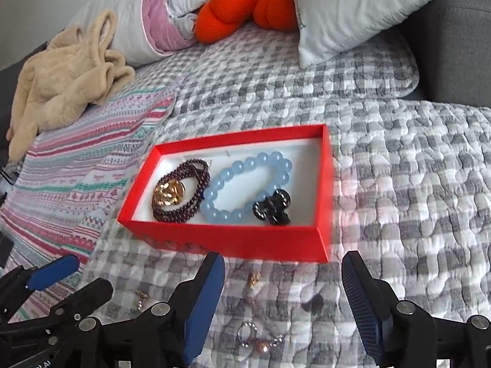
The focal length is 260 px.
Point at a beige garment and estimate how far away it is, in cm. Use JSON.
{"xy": [77, 71], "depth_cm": 65.1}
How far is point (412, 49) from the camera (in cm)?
37.3
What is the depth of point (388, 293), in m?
0.082
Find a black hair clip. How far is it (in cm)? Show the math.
Pixel: (270, 209)
Opposite edges: (253, 206), (287, 207)
Apparent size = √((287 - 253)² + (207 - 206)²) = 34 px
Real size ≈ 2.3 cm
Distance = focal length · real size / apparent size = 260 · 2.3 / 34 = 17.6 cm
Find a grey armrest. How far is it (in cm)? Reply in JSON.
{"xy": [482, 48], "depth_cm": 21.8}
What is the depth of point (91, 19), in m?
0.732
